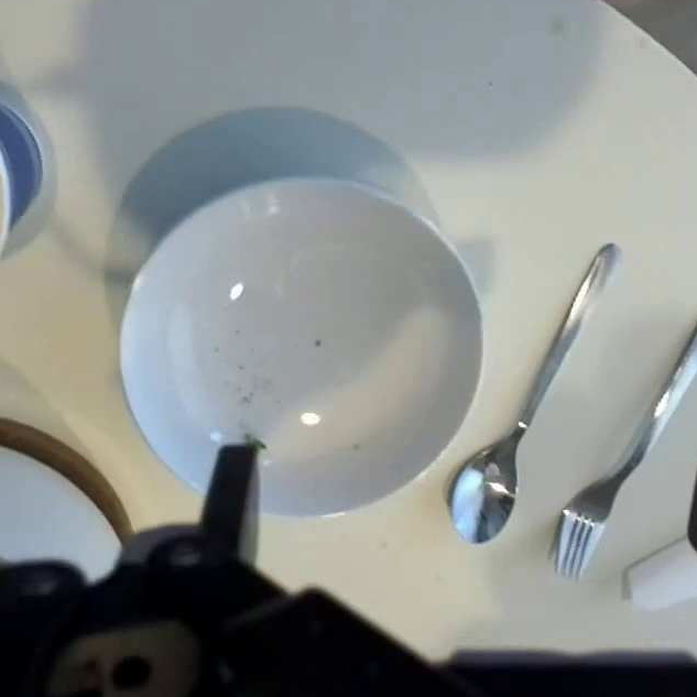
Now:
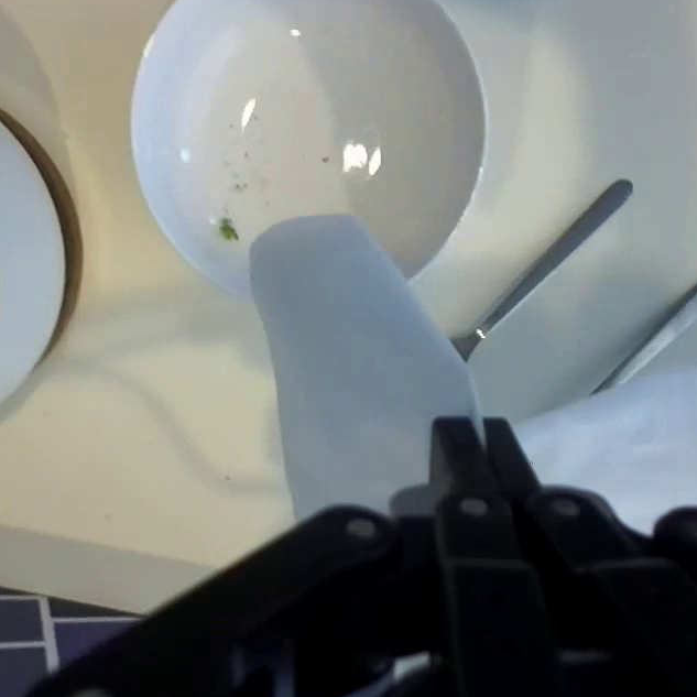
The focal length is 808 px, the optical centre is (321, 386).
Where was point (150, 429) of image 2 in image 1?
hidden
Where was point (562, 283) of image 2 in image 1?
[578, 357]
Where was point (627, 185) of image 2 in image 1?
[612, 249]
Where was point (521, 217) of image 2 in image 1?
[520, 315]
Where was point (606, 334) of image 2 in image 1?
[633, 383]
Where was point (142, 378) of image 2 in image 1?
hidden
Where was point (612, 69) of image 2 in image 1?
[562, 147]
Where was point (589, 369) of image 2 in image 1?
[628, 418]
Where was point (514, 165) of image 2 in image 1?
[497, 271]
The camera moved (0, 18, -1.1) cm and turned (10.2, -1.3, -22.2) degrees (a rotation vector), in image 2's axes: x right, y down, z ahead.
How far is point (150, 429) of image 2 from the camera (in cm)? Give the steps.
Same point in image 1: hidden, so can't triangulate
Estimated depth ~ 48.5 cm
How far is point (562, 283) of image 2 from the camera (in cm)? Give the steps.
Same point in image 1: (578, 357)
Lens distortion: small
Corrected for the turn = (578, 357) rotated by (-10.2, 1.3, 22.2) degrees = (567, 605)
Disparity in y = 605 - 283 = 322 px
Pixels from centre = 605 - 386 = 219 px
Depth = (focal length * move down - pixels from centre * move ahead) / disparity = (808 * 18 - 219 * (-1.1)) / 322 = (14544 - (-240.9)) / 322 = 14784.9 / 322 = 45.9 cm
